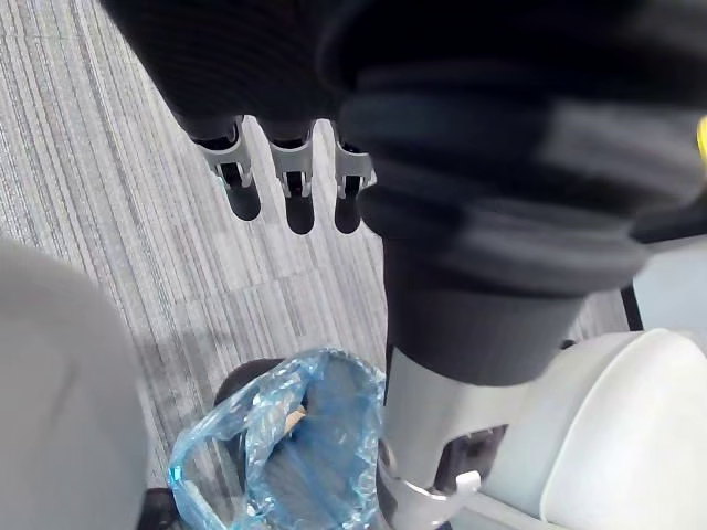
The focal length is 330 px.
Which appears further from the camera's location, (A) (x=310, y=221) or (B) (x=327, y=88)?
(A) (x=310, y=221)

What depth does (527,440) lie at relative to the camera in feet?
2.014

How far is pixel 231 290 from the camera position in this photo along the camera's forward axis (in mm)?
624

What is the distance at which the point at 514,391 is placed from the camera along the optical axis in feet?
0.231

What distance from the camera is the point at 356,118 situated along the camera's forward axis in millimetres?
57

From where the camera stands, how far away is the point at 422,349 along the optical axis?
0.070 m

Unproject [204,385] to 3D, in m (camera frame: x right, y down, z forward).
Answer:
(-0.274, 0.189, 0.583)

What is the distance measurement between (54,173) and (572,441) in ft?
3.045

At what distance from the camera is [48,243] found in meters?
0.490

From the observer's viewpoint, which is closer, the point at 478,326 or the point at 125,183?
the point at 478,326

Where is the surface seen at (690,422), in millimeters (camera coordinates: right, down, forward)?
(721, 320, 731)

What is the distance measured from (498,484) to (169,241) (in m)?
0.711

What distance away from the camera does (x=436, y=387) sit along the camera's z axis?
72 millimetres

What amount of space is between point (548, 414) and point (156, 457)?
686 mm

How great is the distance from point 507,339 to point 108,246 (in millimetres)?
638

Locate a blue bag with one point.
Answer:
(221,453)

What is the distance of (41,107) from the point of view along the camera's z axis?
502 mm

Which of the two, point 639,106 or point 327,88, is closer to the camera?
point 639,106
